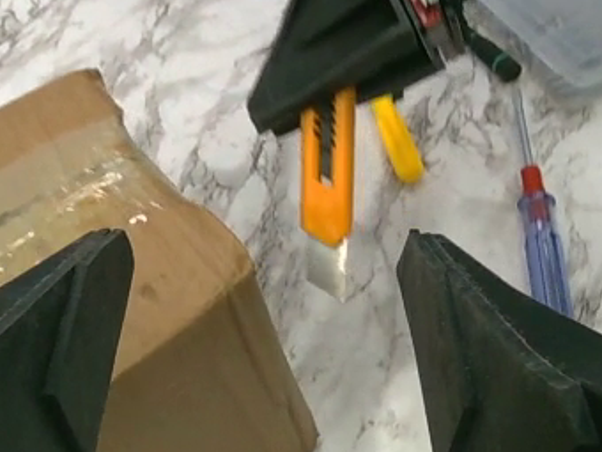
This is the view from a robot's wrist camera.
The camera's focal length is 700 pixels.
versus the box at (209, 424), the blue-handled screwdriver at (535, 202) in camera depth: farther
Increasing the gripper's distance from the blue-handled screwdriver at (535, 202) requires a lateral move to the left.
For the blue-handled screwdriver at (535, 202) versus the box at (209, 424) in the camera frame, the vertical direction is up.
